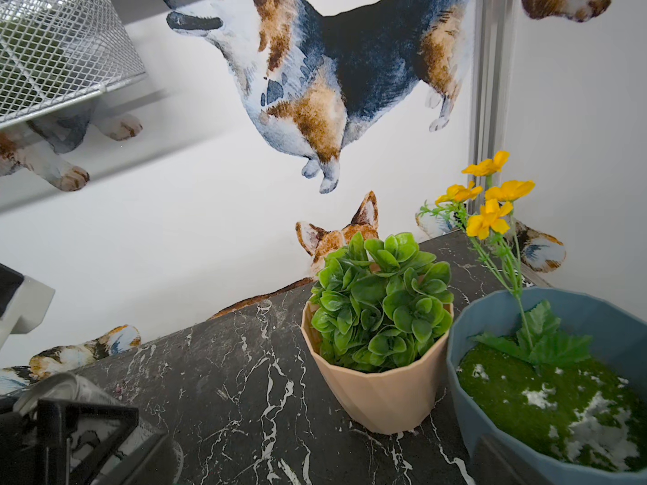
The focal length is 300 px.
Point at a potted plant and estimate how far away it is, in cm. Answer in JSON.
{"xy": [377, 322], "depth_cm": 24.7}
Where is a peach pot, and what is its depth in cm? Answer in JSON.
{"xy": [389, 401], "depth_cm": 25.1}
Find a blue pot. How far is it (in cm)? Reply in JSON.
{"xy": [630, 344], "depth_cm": 21.6}
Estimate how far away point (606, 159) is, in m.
0.326
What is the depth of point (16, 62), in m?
0.239
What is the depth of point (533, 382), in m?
0.241
